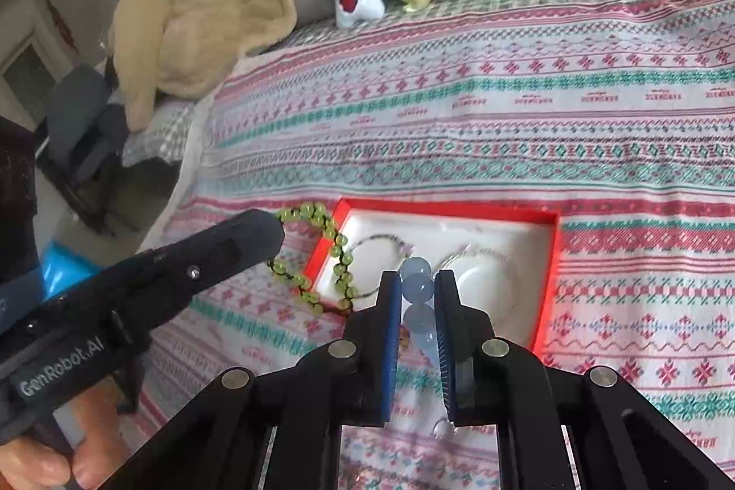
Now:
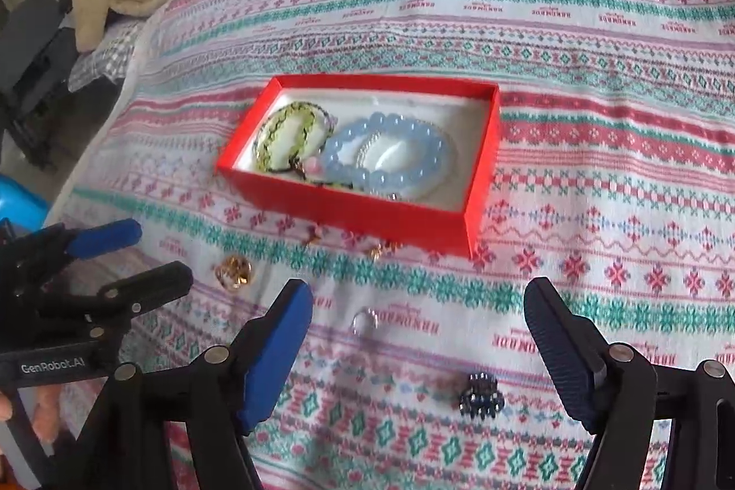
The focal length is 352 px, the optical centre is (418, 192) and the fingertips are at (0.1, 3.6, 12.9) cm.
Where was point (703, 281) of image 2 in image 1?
out of view
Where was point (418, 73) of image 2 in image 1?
[480, 188]
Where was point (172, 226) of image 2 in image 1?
[254, 336]
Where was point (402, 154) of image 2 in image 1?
[474, 281]
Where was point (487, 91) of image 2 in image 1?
[549, 217]
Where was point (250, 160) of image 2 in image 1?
[330, 282]
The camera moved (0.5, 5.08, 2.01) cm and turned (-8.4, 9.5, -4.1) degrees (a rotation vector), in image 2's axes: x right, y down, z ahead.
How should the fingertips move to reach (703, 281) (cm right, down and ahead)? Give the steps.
Same point in image 1: out of view, so can't triangulate
Estimated depth: about 16.1 cm
Right of the camera: about 17.9 cm
Down from the camera: about 5.6 cm
Offset = (right, down, depth) - fingertips = (17.9, 5.6, 16.1) - (0.1, 3.6, 12.9) = (17.8, 2.0, 3.2) cm
Between the fingers? no
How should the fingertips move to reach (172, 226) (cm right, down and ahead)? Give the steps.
Same point in image 1: (254, 336)
Lens distortion: too large to triangulate
Estimated depth: about 24.6 cm
Right of the camera: about -21.0 cm
Down from the camera: about 2.9 cm
Offset = (right, down, depth) - fingertips = (-21.0, 2.9, 24.6) - (0.1, 3.6, 12.9) = (-21.1, -0.7, 11.7) cm
Between the fingers? no
